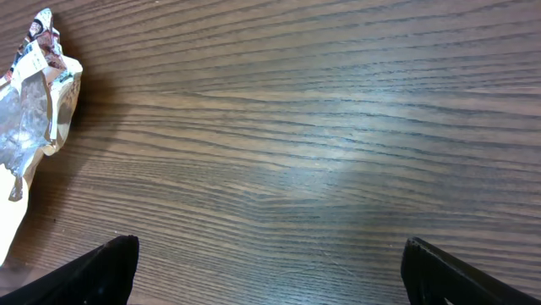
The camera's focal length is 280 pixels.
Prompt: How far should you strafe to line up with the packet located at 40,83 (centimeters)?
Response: 18.0 centimeters left

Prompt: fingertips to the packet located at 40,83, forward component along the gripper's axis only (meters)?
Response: around 0.142 meters

